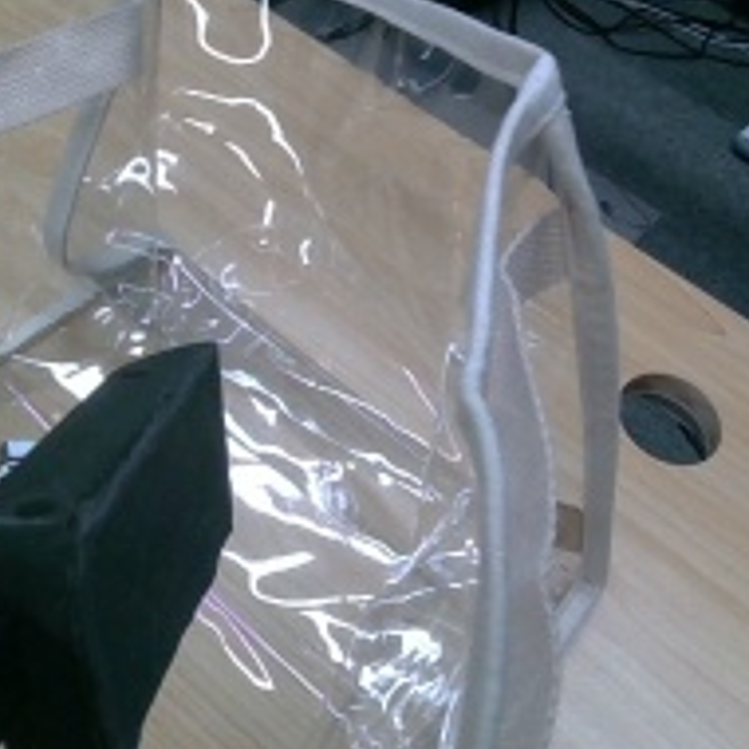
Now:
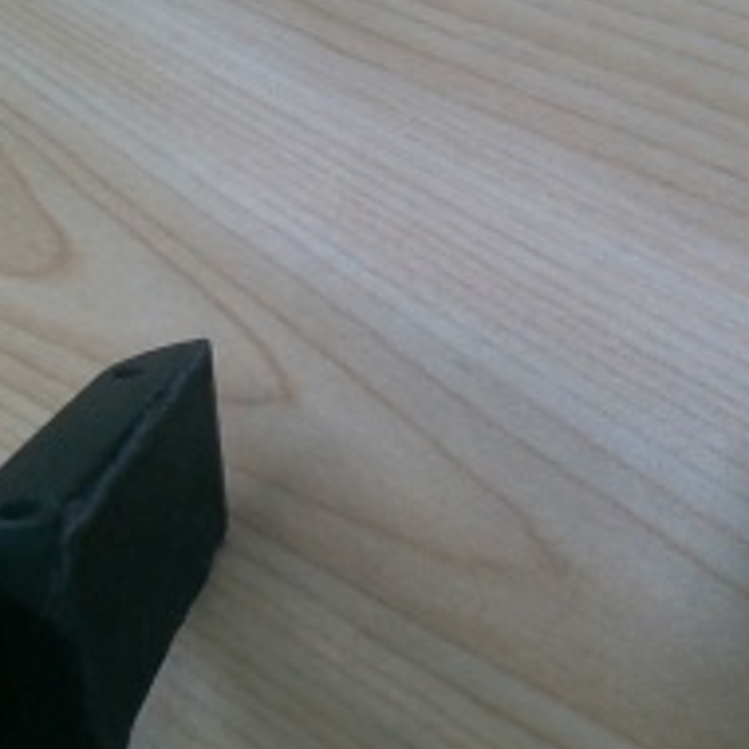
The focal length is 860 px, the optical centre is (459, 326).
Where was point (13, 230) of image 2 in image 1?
out of view
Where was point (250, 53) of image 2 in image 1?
out of view
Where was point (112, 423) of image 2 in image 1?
on the gripper
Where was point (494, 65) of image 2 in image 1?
out of view
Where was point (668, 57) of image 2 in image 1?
out of view
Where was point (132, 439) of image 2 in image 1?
on the gripper
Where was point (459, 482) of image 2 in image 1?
out of view
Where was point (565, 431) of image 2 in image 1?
out of view
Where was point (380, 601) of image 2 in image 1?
out of view
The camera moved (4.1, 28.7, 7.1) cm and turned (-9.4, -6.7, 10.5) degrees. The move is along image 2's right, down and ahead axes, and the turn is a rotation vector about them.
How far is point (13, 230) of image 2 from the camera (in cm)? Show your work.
Match in image 1: out of view, so can't triangulate
Estimated depth: about 12.6 cm
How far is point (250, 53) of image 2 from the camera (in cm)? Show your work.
Match in image 1: out of view, so can't triangulate
Estimated depth: about 14.4 cm
